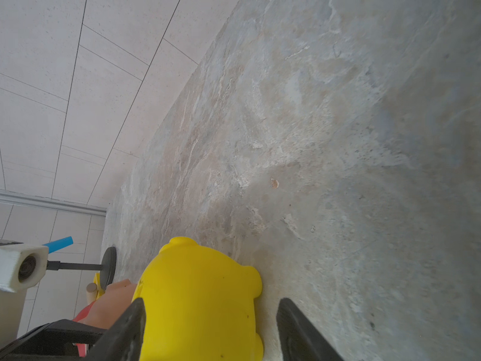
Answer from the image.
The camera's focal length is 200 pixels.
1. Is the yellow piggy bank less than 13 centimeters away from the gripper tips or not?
yes
